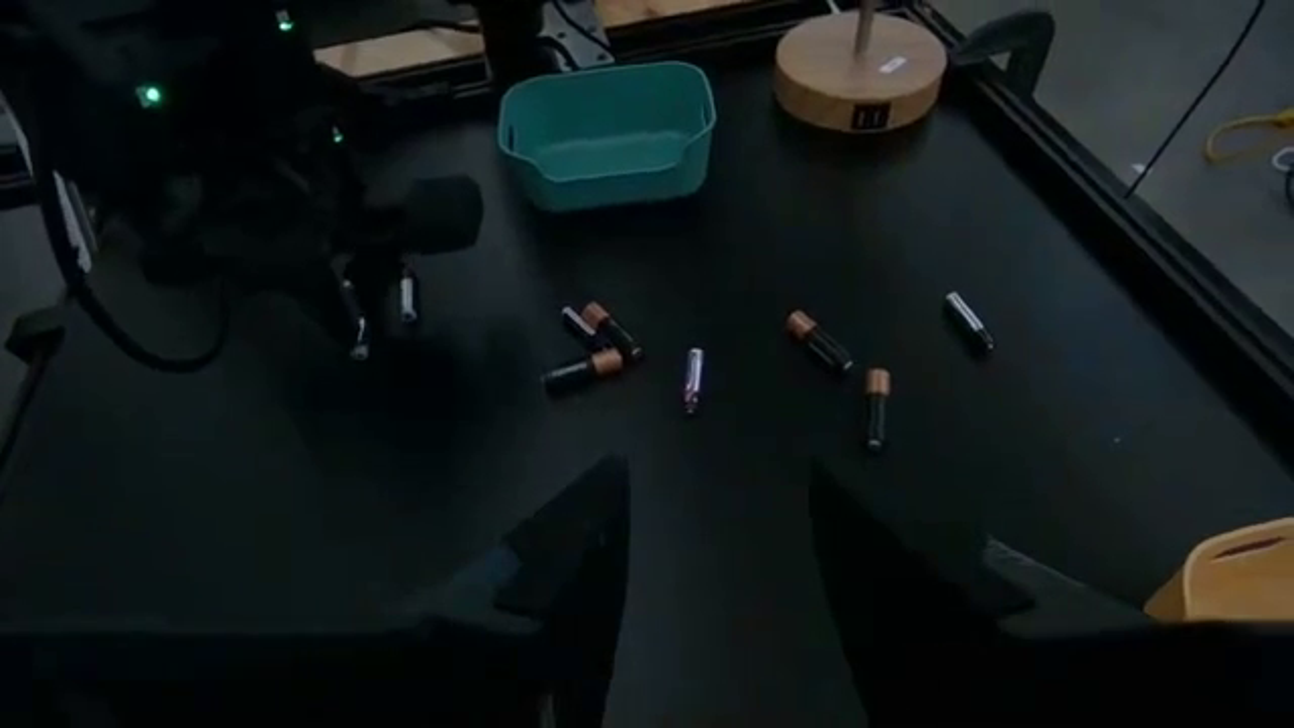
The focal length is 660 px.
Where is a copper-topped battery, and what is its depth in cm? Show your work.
Pixel: (823, 346)
Edge pixels: (791, 314), (846, 370)
Size in pixels = sqrt((846 - 791)**2 + (370 - 314)**2) = 78 px
Real size ~ 4.9 cm
Depth = focal length * real size / size in pixels = 660 * 4.9 / 78 = 41.5 cm
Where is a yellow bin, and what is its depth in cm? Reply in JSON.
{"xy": [1234, 583], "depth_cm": 29.4}
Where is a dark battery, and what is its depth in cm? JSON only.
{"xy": [595, 314], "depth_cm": 42.3}
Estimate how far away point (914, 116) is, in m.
0.534
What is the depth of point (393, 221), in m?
0.376
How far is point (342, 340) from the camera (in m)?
0.427
